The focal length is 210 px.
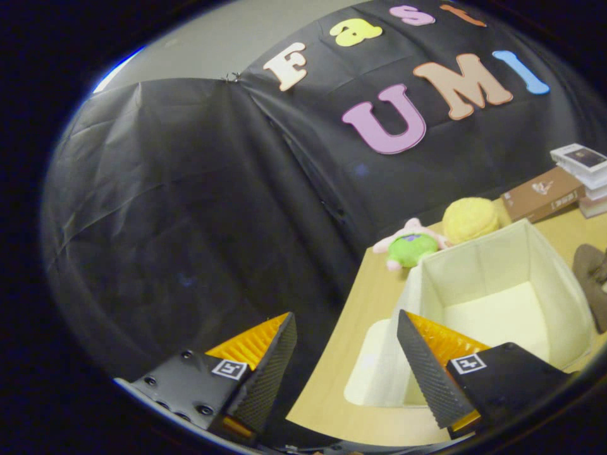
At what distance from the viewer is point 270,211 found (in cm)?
81.7

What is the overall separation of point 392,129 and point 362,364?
951 mm

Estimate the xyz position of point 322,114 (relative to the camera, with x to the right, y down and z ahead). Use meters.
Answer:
(0.060, -0.625, 0.863)

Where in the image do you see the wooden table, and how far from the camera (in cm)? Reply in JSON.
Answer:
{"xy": [330, 379], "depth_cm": 34.2}

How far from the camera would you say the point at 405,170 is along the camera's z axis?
2.629 ft

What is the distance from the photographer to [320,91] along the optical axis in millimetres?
801

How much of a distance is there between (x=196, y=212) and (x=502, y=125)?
121.4 centimetres

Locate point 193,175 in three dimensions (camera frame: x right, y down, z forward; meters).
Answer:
(-0.412, -0.212, 0.659)

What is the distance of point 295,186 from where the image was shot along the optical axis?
913mm

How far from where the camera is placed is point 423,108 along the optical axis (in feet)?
1.997

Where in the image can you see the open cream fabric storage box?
[561, 278]

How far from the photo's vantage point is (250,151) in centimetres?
84.6

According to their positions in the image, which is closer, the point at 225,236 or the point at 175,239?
the point at 175,239

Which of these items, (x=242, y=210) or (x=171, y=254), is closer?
(x=171, y=254)

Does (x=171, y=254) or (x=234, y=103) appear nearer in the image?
(x=171, y=254)

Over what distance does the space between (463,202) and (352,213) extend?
1.907 feet

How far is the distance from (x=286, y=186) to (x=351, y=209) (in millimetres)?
340

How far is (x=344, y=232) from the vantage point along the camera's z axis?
1054mm

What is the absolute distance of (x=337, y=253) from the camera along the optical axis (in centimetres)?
96.5
